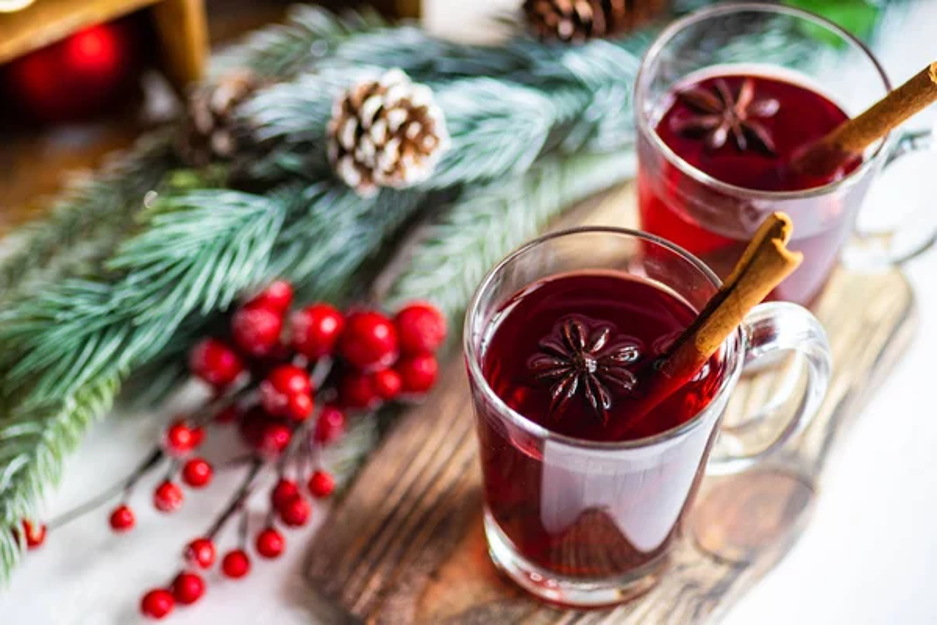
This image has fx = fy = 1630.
Of the red berry cluster at (275,419) and the glass mug of mulled wine at (586,397), the more distant from the viewpoint is the red berry cluster.
The pine cone at (386,133) has a depth from the camera of 54.6 centimetres.
The vector from the pine cone at (386,133) to the glass mug of mulled wine at (586,397) has a length of 13.3 centimetres.
The cinnamon stick at (723,311) is at a depth of 42.9 centimetres.
Of the star anise pod at (584,364) and the spot at pixel (353,105), the one in front from the camera's view is the star anise pod at (584,364).
The spot at pixel (355,505) is at a depth of 53.1 centimetres.
The spot at pixel (767,410) is at a depth of 54.3 centimetres.
